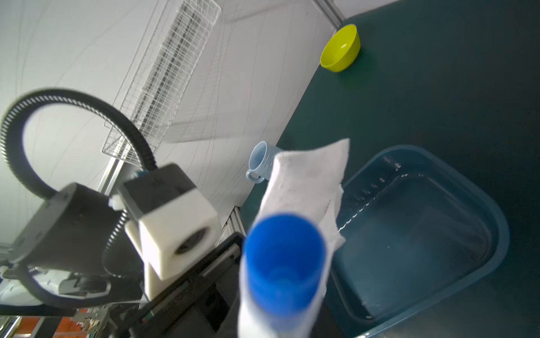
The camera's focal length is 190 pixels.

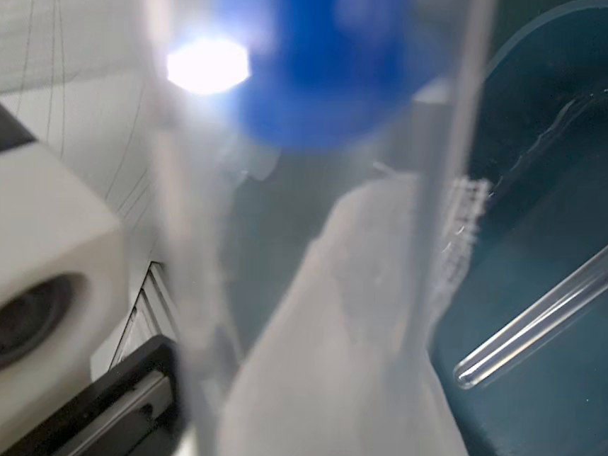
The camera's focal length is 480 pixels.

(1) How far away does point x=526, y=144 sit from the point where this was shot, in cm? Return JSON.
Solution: {"value_cm": 28.7}
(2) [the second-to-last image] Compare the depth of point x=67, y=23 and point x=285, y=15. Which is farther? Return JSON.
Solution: {"value": "point x=285, y=15"}
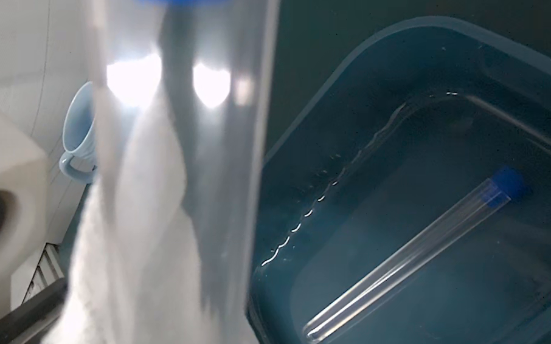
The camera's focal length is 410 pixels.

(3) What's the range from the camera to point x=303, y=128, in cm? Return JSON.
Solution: {"value_cm": 29.2}
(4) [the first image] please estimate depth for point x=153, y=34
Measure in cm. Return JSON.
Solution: {"value_cm": 46.2}
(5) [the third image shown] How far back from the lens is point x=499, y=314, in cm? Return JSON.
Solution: {"value_cm": 25.7}
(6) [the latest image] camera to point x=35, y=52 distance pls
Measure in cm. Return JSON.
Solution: {"value_cm": 51.8}
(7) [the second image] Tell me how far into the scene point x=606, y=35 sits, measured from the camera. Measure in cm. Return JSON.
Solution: {"value_cm": 23.1}
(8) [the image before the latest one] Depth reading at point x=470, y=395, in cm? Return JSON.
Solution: {"value_cm": 29.1}
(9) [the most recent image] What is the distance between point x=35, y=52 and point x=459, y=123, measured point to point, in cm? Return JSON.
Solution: {"value_cm": 51.2}
